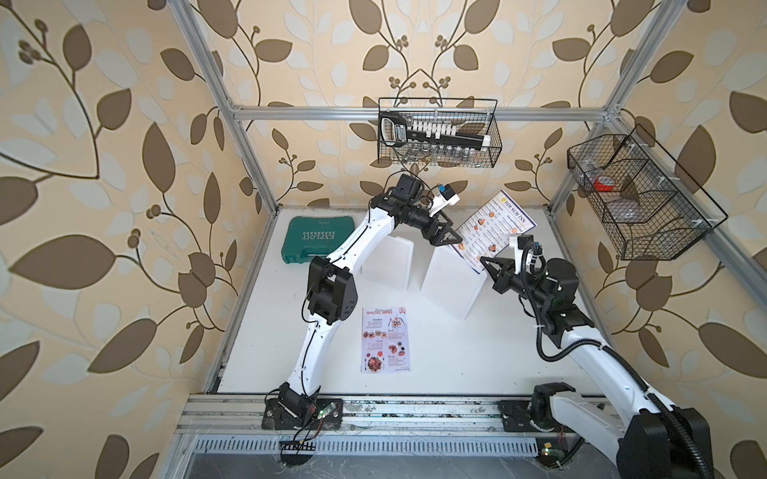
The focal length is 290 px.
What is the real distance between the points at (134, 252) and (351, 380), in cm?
61.8
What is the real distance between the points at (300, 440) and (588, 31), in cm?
128.6
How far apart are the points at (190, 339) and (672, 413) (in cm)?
100.7
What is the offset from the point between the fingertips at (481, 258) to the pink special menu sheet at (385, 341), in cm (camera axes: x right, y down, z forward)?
-25.6, 25.6, 10.2
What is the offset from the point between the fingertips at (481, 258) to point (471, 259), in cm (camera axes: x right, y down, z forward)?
-2.0, 0.4, 1.6
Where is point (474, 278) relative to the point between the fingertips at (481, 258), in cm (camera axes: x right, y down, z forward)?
-1.6, 5.4, 0.9
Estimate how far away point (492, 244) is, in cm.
76.0
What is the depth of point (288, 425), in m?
0.731
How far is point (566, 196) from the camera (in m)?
1.180
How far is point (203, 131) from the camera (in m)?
0.841
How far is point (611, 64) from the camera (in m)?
0.832
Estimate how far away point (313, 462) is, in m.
0.692
